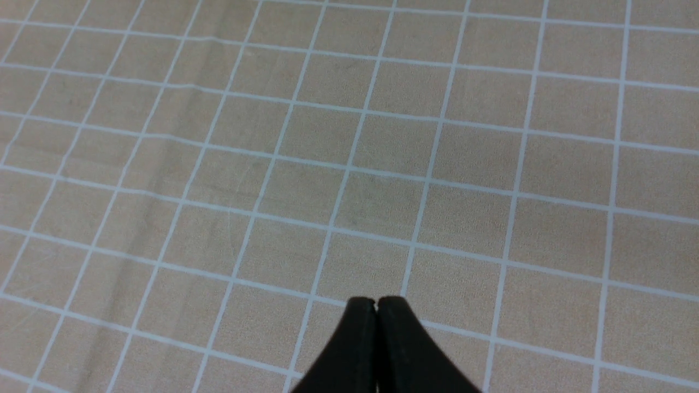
I need to know which is nearer the camera, point (x=609, y=329) or point (x=374, y=150). -> Point (x=609, y=329).
depth of point (x=259, y=278)
No need to be exact. -> 28 centimetres.
What depth does the camera see point (x=459, y=234) at? No need to be exact. -> 27 centimetres.
If I'm looking through this camera, how far away is point (x=378, y=228)? No need to be exact. -> 28 centimetres.
Could you estimate how far point (x=534, y=248) is from the camera? No need to be exact. -> 26 centimetres.
Please tell me the depth of point (x=533, y=146) as seen from the camera. No need to be exact. -> 28 centimetres.
What's the straight distance from point (x=374, y=150) over to point (x=609, y=329)? No need to be exact. -> 15 centimetres.
